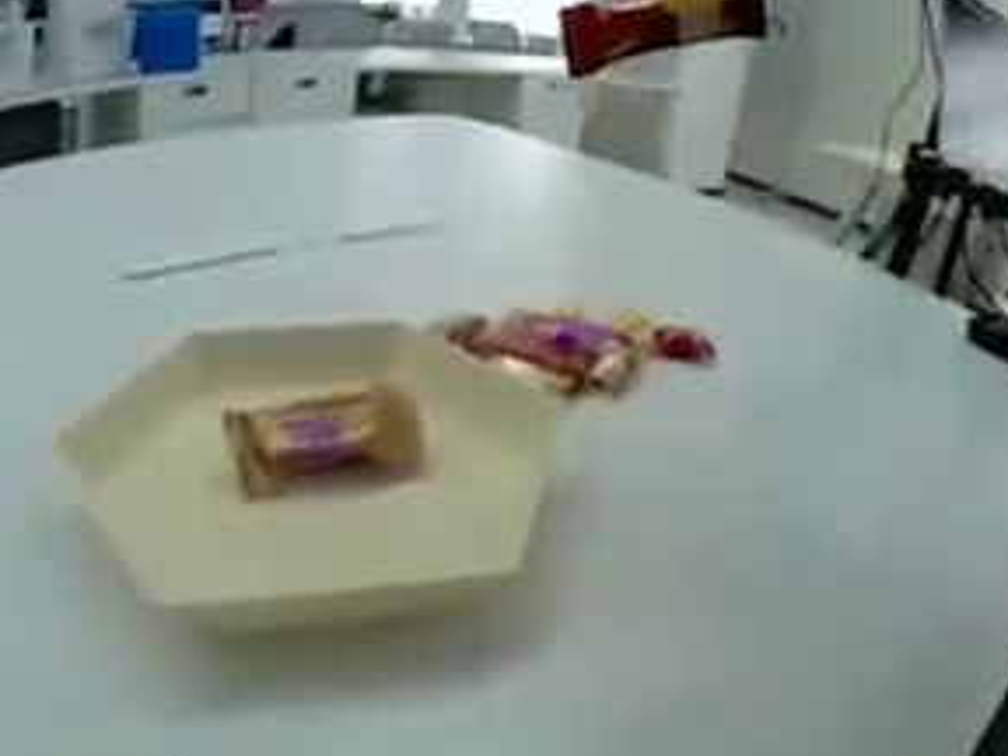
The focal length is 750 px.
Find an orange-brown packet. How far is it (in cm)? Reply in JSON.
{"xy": [323, 439], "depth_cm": 28.7}
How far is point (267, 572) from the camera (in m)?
0.249
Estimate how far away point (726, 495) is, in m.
0.337
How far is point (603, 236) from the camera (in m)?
0.668
